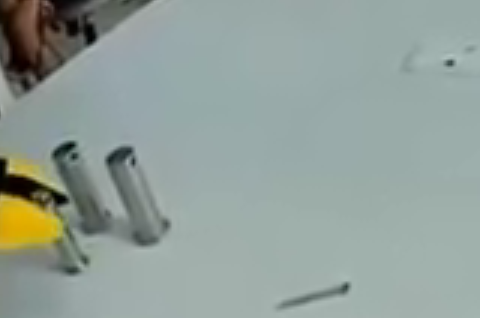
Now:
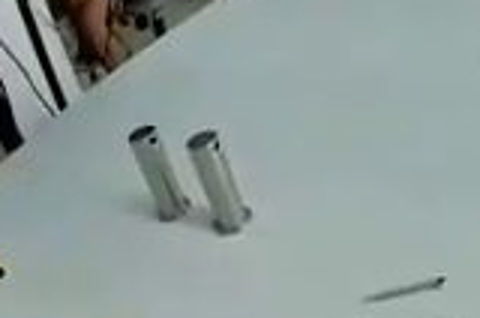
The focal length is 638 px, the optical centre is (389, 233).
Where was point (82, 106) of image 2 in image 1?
[11, 118]
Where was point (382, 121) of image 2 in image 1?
[295, 131]
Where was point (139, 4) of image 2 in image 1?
[70, 9]
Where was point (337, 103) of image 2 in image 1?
[253, 113]
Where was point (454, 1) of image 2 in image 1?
[371, 9]
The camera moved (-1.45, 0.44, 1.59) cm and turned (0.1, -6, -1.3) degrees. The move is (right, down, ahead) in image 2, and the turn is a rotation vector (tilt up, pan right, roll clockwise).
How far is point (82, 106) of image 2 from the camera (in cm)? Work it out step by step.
Match in image 1: (11, 118)
Lens distortion: too large to triangulate
Depth ≈ 61.9 cm
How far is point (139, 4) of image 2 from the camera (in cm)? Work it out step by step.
Match in image 1: (70, 9)
Lens distortion: too large to triangulate
Depth ≈ 221.6 cm
